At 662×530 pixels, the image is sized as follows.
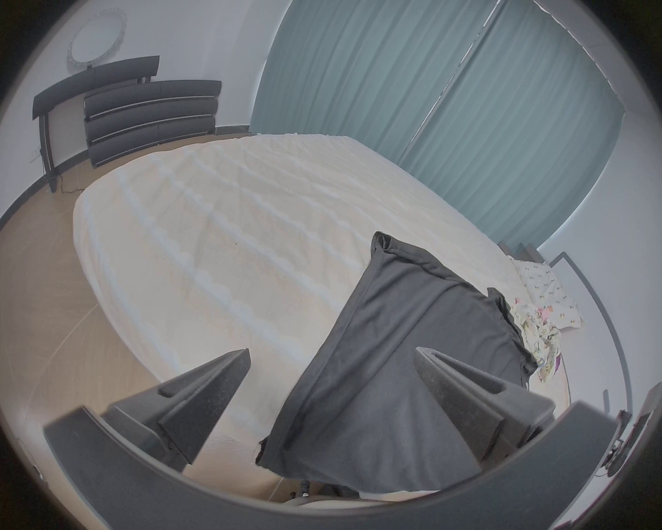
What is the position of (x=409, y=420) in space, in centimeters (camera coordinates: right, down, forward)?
(8.5, 16.8, 14.5)

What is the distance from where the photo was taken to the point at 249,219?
238mm

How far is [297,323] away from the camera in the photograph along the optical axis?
17.8 cm

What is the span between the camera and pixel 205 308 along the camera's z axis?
0.15 m

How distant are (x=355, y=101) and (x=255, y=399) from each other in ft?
6.23

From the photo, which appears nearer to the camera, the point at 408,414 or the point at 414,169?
the point at 408,414

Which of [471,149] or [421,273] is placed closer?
[421,273]

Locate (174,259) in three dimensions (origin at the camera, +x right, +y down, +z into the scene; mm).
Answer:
(-169, -5, 157)

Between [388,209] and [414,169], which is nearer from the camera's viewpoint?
[388,209]

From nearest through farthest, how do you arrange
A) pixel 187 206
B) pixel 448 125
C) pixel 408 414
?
pixel 408 414 → pixel 187 206 → pixel 448 125

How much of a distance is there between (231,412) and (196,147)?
1.571 ft

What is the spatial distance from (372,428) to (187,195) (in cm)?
37.0

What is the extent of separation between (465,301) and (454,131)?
1.51 meters

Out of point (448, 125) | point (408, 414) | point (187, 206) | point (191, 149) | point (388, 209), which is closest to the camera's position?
point (408, 414)

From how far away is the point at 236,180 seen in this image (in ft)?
0.93

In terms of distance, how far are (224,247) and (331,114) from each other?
180.0cm

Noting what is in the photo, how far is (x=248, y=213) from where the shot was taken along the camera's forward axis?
0.803ft

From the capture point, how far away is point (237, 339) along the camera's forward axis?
14.4 cm

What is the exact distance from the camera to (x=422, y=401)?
0.16m

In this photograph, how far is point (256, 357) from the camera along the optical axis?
0.463 feet

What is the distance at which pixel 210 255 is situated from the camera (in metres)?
0.18

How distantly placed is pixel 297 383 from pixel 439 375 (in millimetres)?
120

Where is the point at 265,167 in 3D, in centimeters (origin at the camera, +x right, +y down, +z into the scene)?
(-14.6, -21.9, 35.7)
